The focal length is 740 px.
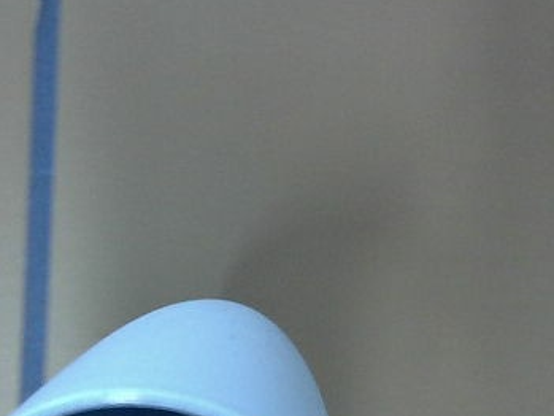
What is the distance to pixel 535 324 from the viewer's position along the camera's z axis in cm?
30.9

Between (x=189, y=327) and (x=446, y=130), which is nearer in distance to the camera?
(x=189, y=327)

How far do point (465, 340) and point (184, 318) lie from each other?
0.146 metres

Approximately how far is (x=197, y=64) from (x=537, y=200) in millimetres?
151

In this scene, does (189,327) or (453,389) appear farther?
(453,389)

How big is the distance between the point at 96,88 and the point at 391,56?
12.0 centimetres

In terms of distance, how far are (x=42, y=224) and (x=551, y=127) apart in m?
0.213

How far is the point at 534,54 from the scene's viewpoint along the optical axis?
30.8 centimetres

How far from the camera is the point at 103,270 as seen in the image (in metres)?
0.301

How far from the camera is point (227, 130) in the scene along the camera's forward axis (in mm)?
303

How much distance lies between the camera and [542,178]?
30.9 cm

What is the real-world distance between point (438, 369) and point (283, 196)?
98mm

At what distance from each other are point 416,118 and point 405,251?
5.5 centimetres

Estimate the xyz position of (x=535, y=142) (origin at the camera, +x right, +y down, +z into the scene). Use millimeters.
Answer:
(108, -27, 308)

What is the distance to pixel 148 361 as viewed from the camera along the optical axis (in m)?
0.156

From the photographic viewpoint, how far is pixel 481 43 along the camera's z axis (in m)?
0.307

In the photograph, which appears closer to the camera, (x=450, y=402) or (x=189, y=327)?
(x=189, y=327)

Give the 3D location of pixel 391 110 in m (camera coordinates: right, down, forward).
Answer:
(0.047, -0.040, 0.306)

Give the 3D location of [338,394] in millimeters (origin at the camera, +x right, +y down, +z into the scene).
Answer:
(26, 79, 305)

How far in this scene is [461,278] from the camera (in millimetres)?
307

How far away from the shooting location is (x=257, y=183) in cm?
30.3
